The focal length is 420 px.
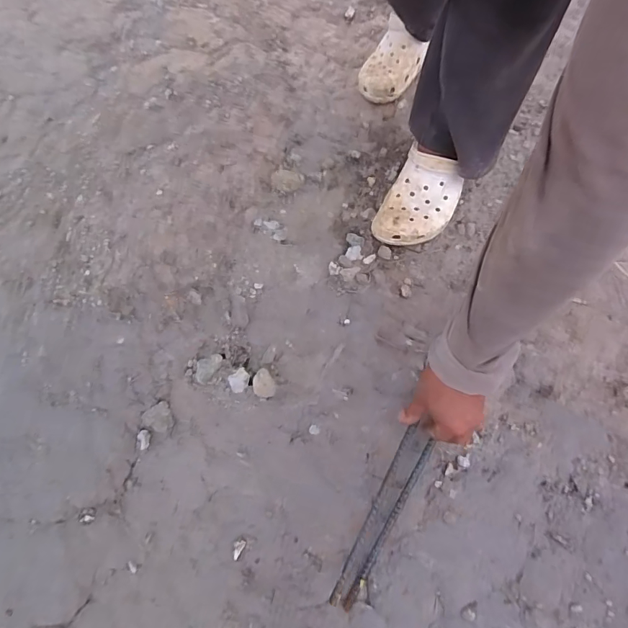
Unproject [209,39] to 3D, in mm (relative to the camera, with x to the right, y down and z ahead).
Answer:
(-226, -593, 900)

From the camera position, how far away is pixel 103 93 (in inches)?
33.34

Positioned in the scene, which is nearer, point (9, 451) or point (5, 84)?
point (9, 451)

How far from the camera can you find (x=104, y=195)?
0.750 metres

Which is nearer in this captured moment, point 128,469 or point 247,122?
point 128,469

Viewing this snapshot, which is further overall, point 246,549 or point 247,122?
point 247,122

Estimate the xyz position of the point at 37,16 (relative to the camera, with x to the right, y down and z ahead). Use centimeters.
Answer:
(-63.6, -68.2, 95.6)

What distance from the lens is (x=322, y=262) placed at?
0.716 metres

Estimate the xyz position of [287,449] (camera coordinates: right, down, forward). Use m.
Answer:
(-0.037, 0.191, 0.585)

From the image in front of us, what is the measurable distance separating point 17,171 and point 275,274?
1.722ft

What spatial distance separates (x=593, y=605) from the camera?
0.487 meters

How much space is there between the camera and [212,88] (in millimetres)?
843

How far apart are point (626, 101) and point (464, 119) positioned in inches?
15.14

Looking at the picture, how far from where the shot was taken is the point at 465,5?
1.454ft

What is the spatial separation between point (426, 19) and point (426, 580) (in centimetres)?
83.5

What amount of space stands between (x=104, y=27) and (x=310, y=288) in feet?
2.590

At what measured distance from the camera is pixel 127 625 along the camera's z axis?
52.0cm

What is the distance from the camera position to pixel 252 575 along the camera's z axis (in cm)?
52.4

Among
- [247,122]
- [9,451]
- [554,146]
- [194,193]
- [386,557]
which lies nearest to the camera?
[554,146]

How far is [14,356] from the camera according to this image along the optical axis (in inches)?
25.01

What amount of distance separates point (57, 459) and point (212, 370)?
0.238 meters

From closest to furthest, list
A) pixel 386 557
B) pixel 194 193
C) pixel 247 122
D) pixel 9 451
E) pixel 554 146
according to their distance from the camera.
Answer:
1. pixel 554 146
2. pixel 386 557
3. pixel 9 451
4. pixel 194 193
5. pixel 247 122

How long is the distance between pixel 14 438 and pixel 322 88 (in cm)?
84.3
